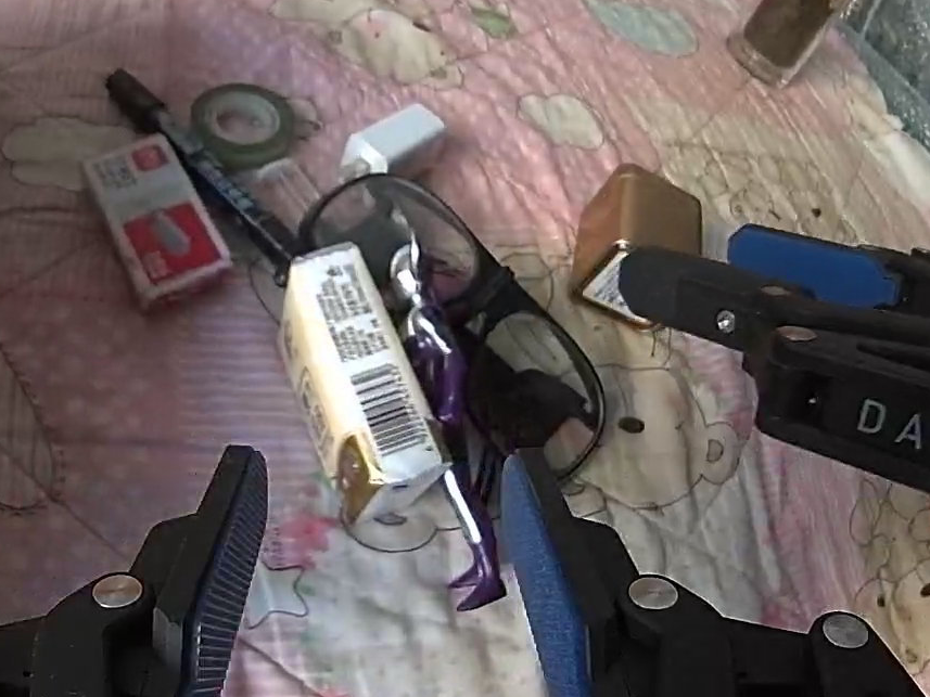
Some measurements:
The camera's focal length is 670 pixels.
Would taping a card over the left half of the image leave the green tape roll located at (x=245, y=123) mostly uncovered?
Answer:
no
Nudging the green tape roll located at (x=245, y=123) so it sits nearer the image's vertical centre line means moving it which way, left or right?
Answer:
right
